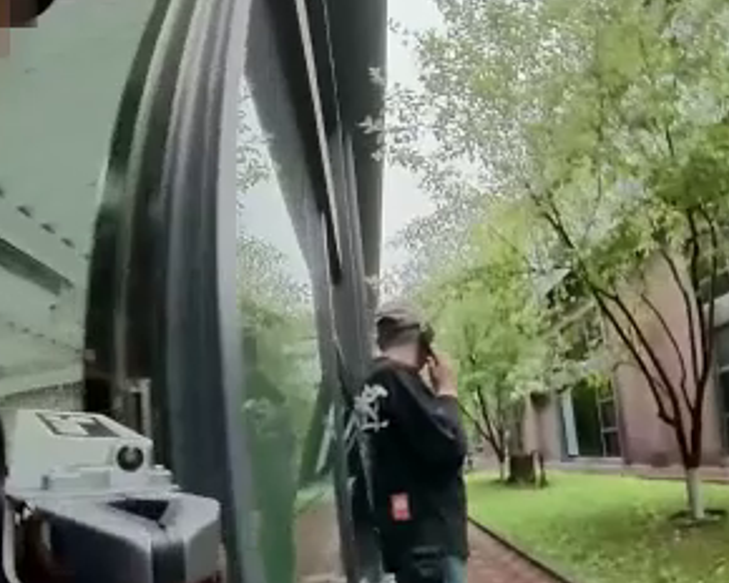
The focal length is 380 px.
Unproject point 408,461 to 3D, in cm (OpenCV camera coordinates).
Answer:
(12.5, 46.0, 96.6)

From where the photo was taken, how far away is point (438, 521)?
2.998 ft

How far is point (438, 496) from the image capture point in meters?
0.943

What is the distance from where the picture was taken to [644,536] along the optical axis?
2437mm

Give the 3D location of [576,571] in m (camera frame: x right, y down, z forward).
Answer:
(1.674, 1.994, 2.107)

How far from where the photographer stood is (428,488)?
94.4cm

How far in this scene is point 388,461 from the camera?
38.57 inches

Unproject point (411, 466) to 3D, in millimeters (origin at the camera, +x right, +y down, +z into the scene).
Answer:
(133, 474, 962)

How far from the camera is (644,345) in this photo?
332.0 cm

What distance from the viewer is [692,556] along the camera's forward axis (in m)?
1.815

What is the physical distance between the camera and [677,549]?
79.03 inches

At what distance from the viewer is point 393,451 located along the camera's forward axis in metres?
0.983
